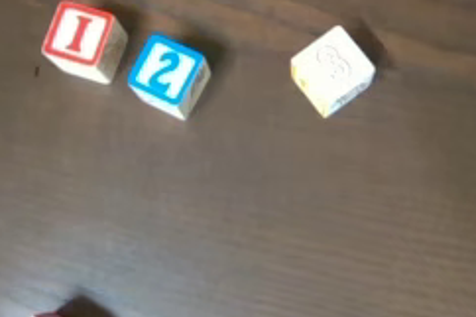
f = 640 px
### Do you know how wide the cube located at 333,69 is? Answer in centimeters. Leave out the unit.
3.5

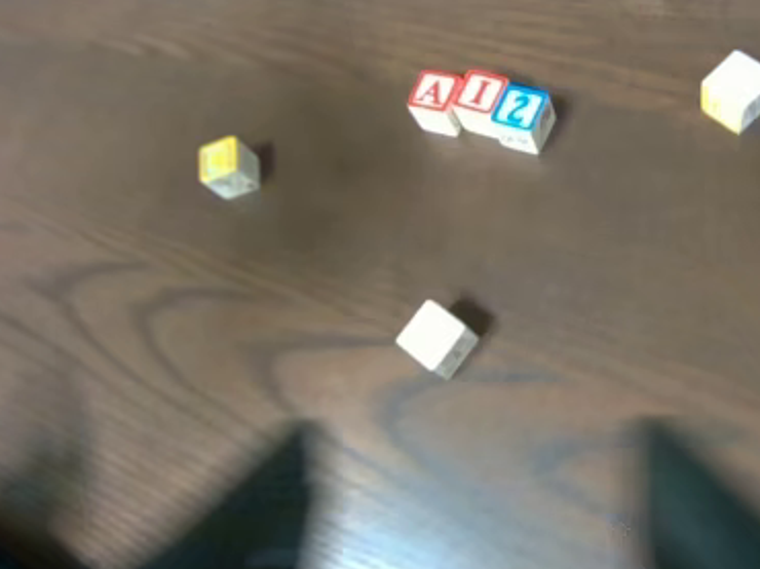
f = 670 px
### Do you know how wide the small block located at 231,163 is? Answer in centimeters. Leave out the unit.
4.1

